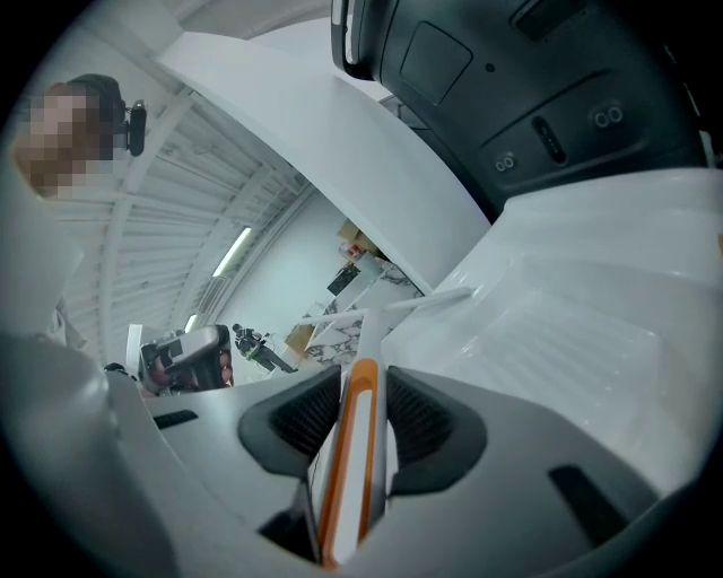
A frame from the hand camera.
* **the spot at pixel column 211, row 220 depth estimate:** 197.7cm
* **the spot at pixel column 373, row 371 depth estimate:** 10.7cm
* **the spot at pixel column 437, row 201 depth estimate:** 33.9cm
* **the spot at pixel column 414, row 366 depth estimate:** 19.8cm
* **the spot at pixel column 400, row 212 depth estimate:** 34.1cm
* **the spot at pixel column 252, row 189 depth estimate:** 209.6cm
